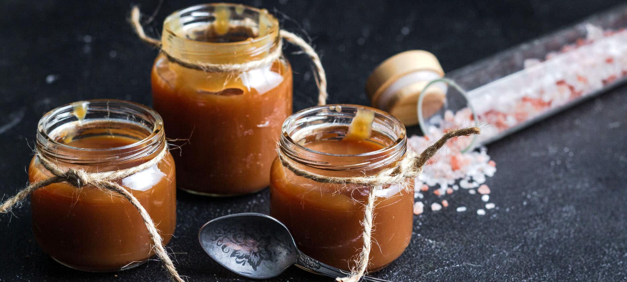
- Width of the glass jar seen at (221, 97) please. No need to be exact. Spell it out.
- Six centimetres.
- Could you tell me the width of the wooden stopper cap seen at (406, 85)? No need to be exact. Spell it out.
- Four centimetres.
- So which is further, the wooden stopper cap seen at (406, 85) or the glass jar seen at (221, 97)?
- The wooden stopper cap.
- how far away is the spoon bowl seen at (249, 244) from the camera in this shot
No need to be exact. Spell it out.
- Thirty-nine centimetres.
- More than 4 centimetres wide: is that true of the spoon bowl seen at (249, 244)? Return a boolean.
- False
